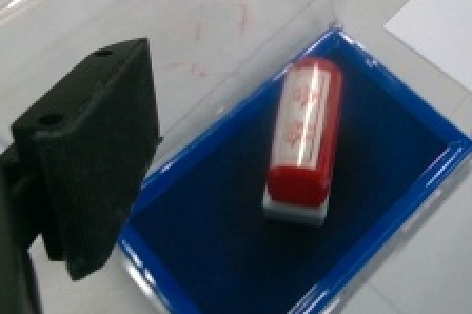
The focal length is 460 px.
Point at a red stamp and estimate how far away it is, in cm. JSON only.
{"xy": [304, 135], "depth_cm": 13.6}
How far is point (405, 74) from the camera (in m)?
0.22
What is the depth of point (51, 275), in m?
0.18
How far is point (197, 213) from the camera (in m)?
0.18
